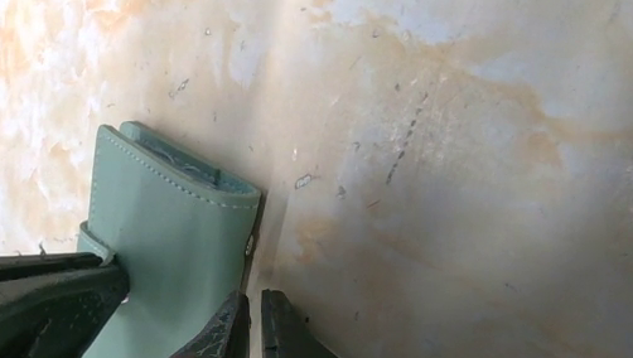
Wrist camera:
Let me know the depth of the point at <555, 320>. Tell me briefly.
=> That's 10.3 centimetres.
Let me know whether the point at <595, 86> is farther from the camera than 6 centimetres. Answer yes or no.
=> yes
With the point at <487, 165> as zero, what's the depth of the point at <20, 259>? Tell me briefly.
=> By about 3.8 centimetres.
How much distance separates the camera from the point at <489, 184>? Tell me briefly.
=> Approximately 11.1 centimetres.
I wonder if the point at <144, 304> is further away from the camera than the point at <473, 156>. Answer yes or no.
=> yes
